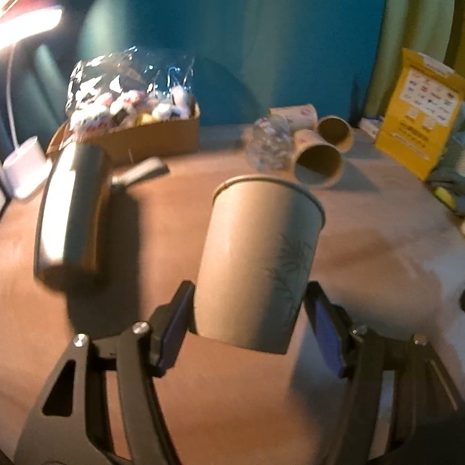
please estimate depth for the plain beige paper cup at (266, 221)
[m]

Around 0.098 m

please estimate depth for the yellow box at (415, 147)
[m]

Around 0.337 m

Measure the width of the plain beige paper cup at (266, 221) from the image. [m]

Around 0.053 m

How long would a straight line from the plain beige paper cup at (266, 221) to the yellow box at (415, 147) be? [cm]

Around 45.2 cm

